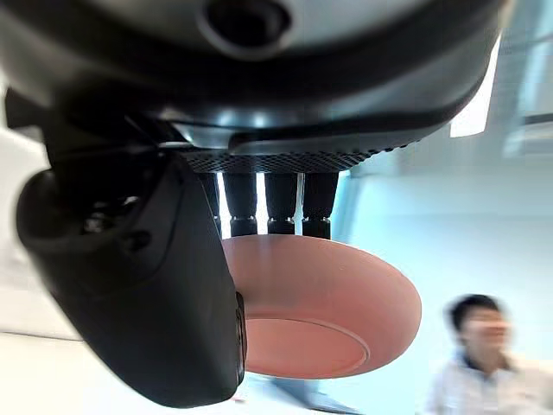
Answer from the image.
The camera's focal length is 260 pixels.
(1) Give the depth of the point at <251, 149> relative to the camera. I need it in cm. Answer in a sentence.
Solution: In this image, the depth of the point at <251, 149> is roughly 6.0 centimeters.
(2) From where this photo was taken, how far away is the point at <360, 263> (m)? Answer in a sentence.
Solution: The estimated depth of the point at <360, 263> from the camera is 0.121 meters.
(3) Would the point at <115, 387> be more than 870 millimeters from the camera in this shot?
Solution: Nope
